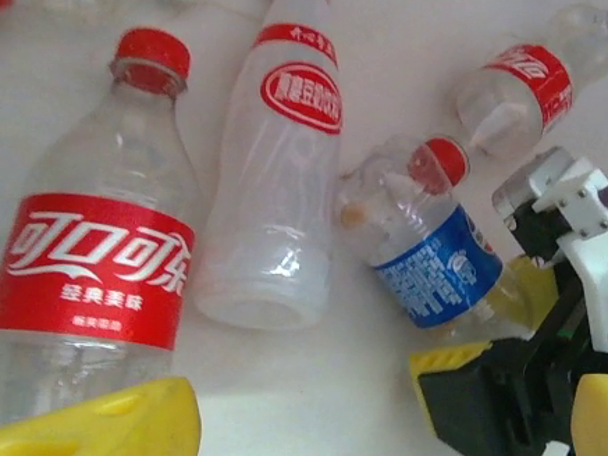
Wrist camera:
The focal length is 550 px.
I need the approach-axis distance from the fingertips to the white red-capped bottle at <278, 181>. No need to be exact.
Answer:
15 centimeters.
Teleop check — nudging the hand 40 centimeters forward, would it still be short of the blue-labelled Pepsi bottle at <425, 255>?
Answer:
No.
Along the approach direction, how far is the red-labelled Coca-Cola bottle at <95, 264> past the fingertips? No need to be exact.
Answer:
8 centimeters.
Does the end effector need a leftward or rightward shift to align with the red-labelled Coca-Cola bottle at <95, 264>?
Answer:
Left.
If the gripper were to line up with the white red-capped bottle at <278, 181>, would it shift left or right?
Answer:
Left.
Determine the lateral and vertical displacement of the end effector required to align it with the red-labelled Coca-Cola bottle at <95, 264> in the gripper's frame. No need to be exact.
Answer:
Left by 9 centimeters, down by 2 centimeters.
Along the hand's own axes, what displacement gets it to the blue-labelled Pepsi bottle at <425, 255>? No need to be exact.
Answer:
Right by 2 centimeters, down by 7 centimeters, forward by 16 centimeters.
